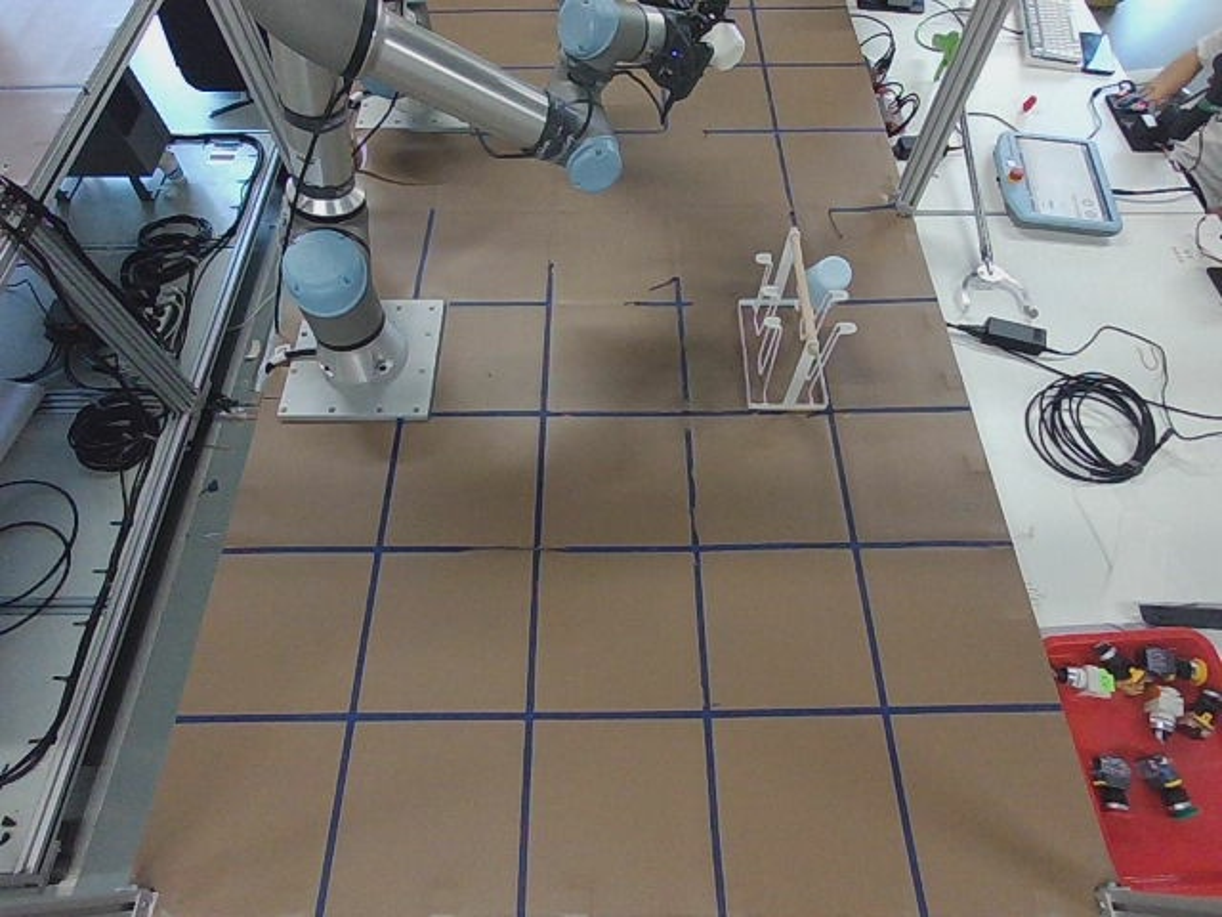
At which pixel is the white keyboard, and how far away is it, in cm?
(1060, 39), 176.7 cm
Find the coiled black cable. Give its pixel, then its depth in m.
(1091, 428), 1.231 m
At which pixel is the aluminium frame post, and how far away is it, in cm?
(978, 39), 110.3 cm
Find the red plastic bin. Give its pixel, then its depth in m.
(1152, 847), 0.919 m
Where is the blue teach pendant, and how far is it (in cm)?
(1045, 182), 151.8 cm
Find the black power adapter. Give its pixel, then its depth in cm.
(1009, 331), 133.0 cm
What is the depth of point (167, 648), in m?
1.801
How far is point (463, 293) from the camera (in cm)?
131.0
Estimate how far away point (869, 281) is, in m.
1.315
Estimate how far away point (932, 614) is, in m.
1.005
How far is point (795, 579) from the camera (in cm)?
103.2
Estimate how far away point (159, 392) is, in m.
1.919
